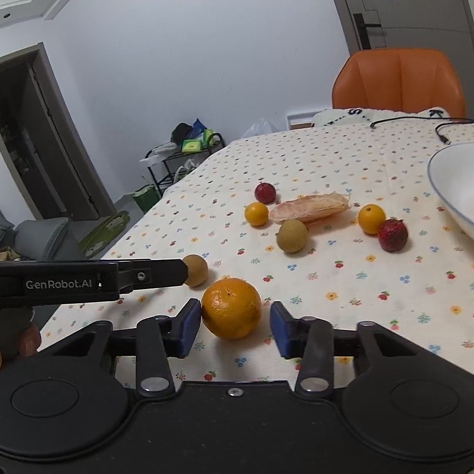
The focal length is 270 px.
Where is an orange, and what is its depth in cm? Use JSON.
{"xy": [230, 303], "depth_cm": 14.0}
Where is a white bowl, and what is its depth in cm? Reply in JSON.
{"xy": [457, 170], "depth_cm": 20.8}
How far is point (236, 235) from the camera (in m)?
0.277
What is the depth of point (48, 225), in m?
1.362
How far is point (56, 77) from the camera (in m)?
1.884
